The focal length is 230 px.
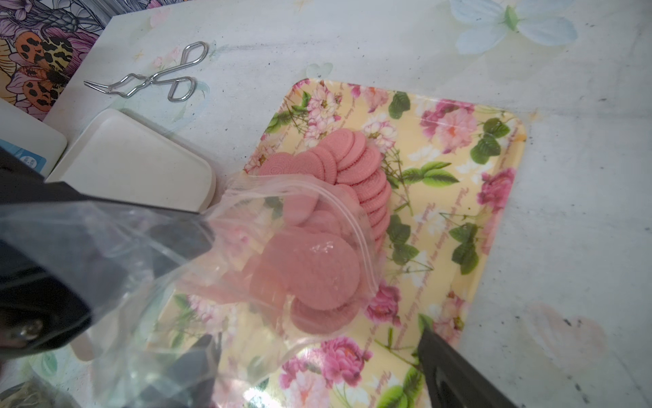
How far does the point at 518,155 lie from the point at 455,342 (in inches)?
4.95

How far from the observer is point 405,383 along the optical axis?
0.486 ft

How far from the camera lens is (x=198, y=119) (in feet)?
1.014

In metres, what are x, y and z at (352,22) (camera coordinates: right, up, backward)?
(0.040, 0.217, -0.279)

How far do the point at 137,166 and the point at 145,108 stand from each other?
10.7 cm

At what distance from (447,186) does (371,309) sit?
4.19 inches

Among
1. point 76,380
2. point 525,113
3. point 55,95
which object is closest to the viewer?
point 525,113

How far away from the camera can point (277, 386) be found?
0.170m

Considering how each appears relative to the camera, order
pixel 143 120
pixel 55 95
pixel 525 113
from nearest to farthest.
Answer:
pixel 525 113 < pixel 143 120 < pixel 55 95

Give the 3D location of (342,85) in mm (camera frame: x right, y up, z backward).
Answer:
(23, 119, -229)

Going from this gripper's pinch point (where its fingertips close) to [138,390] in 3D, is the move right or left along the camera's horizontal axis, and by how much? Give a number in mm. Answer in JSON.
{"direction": "left", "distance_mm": 101}

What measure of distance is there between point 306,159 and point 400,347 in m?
0.153

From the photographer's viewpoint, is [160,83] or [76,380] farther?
[160,83]

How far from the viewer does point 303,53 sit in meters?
0.288

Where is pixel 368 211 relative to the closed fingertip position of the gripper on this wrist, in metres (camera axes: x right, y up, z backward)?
(0.036, 0.052, -0.075)

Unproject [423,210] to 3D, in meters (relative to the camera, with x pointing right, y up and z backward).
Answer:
(0.081, 0.002, -0.179)

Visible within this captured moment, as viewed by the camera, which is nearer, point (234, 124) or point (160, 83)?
point (234, 124)

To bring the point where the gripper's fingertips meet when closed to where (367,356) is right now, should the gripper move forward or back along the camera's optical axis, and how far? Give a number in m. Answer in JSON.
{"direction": "forward", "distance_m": 0.064}

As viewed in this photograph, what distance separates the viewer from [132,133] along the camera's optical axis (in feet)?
1.121

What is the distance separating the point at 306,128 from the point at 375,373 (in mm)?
211

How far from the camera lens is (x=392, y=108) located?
0.707 ft

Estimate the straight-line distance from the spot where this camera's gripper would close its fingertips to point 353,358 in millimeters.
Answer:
83

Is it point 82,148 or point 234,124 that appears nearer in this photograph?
point 234,124

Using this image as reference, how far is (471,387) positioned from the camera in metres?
0.065

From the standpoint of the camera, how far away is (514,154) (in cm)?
16.1

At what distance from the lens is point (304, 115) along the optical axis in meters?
0.250

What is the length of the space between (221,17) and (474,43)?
38.1cm
